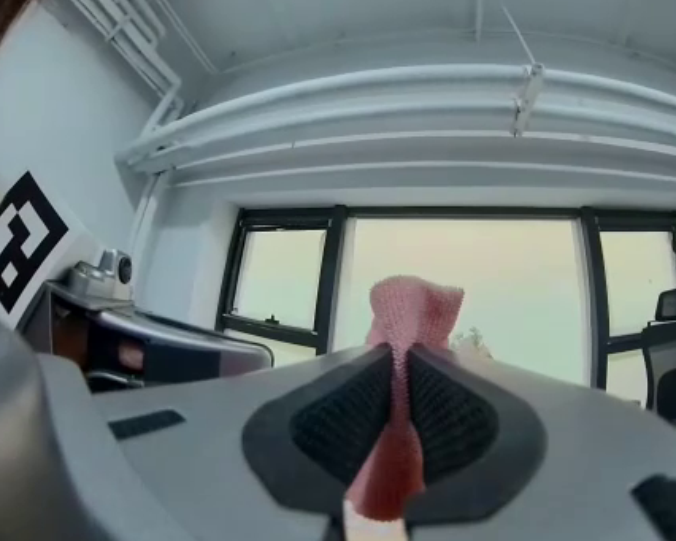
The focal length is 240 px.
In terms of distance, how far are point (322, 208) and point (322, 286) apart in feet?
1.923

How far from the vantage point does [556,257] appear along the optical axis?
3.639ft

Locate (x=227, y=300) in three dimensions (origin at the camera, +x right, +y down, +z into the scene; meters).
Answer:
(-0.916, 0.262, 2.022)

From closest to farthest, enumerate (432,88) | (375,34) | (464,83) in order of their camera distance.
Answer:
(464,83) < (432,88) < (375,34)

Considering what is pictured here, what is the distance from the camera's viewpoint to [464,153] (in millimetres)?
1124

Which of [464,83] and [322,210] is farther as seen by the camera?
[322,210]

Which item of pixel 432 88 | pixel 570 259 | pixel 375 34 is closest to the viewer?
pixel 432 88

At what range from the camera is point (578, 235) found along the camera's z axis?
1038 millimetres

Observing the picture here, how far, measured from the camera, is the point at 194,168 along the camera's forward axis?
2041 mm

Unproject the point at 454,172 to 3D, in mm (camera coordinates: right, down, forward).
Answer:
(633, -540, 1140)

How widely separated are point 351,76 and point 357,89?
68mm

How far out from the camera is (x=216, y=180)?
1930mm

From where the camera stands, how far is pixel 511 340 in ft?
3.871

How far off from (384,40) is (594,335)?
105.89 inches

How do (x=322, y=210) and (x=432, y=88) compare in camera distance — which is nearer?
(x=432, y=88)

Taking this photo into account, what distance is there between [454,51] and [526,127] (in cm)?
101.7

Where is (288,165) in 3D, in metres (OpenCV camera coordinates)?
(-0.376, -0.720, 1.616)

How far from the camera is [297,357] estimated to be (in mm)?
1667

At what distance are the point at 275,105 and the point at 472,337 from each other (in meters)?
1.370

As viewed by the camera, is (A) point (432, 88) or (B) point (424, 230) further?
(B) point (424, 230)

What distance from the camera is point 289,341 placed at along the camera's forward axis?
1.688 metres

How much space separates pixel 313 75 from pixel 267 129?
0.861m

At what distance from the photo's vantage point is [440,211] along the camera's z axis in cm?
143.6
